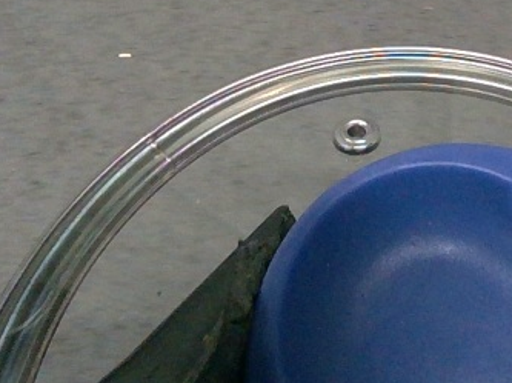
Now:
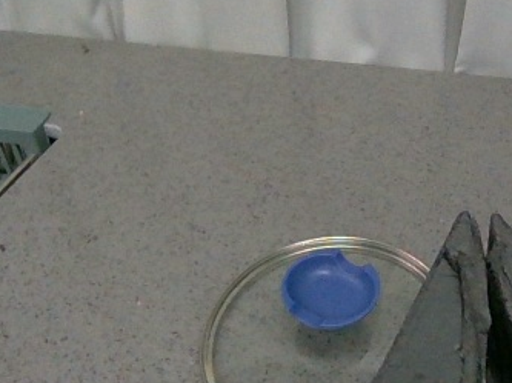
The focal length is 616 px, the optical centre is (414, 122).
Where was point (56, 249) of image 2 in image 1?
out of view
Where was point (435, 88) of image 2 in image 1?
out of view
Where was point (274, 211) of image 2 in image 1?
[69, 170]
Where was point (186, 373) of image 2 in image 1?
out of view
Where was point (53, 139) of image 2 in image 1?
out of view
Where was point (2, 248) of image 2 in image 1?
out of view
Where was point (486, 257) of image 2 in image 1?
on the gripper
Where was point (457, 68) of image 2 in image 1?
out of view
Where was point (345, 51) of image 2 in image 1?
out of view
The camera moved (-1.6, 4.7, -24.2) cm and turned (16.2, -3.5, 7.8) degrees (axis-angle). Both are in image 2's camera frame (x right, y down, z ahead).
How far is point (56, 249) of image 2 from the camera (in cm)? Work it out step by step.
Match in image 1: out of view, so can't triangulate
Estimated depth ≈ 45.9 cm
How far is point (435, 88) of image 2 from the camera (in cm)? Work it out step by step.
Match in image 1: out of view, so can't triangulate
Estimated depth ≈ 69.8 cm
